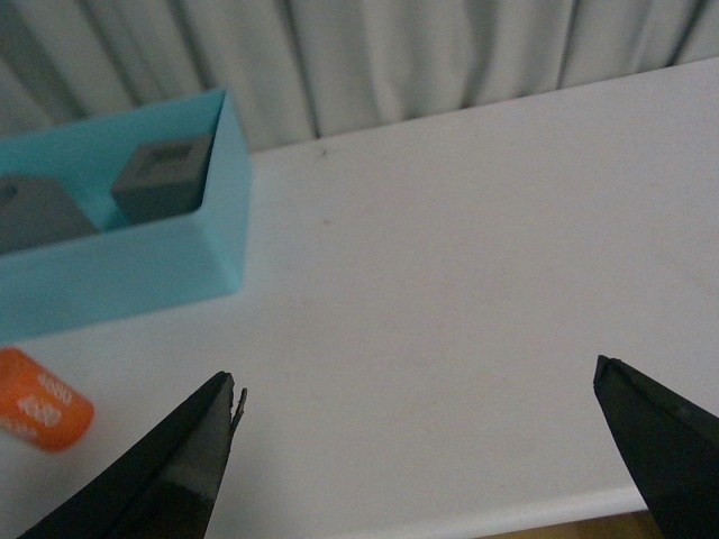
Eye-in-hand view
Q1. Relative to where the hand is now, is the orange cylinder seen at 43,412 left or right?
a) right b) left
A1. b)

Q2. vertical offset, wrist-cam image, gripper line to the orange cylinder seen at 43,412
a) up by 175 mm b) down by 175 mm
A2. b)

